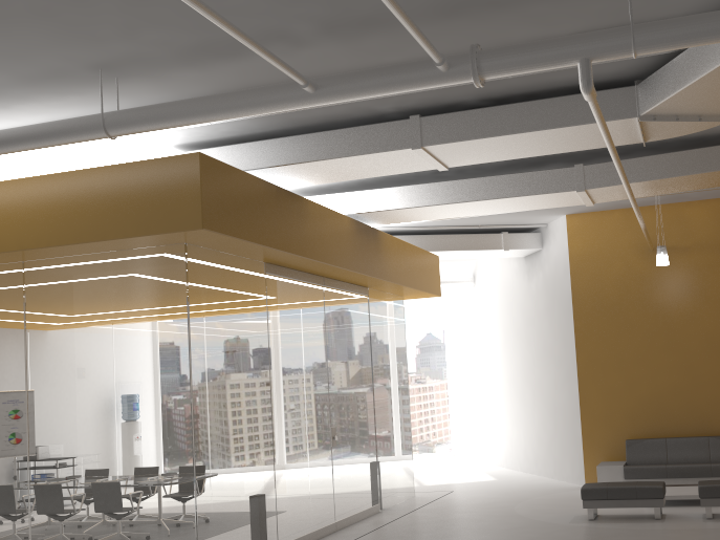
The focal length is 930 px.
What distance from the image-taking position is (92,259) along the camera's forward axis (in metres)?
9.35

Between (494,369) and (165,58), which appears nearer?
(165,58)

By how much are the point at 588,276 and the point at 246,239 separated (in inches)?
308

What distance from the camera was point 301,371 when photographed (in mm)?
11277

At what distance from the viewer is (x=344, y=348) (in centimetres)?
1269

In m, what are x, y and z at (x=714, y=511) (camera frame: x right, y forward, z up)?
(4.48, 11.44, -3.05)

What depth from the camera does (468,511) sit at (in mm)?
12872

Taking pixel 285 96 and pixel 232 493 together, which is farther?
pixel 232 493

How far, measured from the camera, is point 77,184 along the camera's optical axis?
8.86 metres

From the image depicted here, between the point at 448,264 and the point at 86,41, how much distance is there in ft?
48.1

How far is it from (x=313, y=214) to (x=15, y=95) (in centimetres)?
360

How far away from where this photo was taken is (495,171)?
39.5 ft

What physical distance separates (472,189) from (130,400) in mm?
4930

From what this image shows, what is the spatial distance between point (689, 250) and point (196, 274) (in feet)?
29.0

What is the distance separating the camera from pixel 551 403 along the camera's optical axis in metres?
16.3

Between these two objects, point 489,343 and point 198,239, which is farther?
point 489,343

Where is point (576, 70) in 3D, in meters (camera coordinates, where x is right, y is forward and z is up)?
(1.93, 8.27, 1.77)

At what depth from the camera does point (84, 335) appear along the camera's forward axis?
30.5 feet

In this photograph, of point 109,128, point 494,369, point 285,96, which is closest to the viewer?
point 285,96

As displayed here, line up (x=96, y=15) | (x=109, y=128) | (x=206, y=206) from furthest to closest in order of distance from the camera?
(x=206, y=206) > (x=109, y=128) > (x=96, y=15)

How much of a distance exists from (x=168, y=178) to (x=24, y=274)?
7.15 feet

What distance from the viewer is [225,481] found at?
365 inches

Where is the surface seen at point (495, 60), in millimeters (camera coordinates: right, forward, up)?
(957, 6597, 1478)
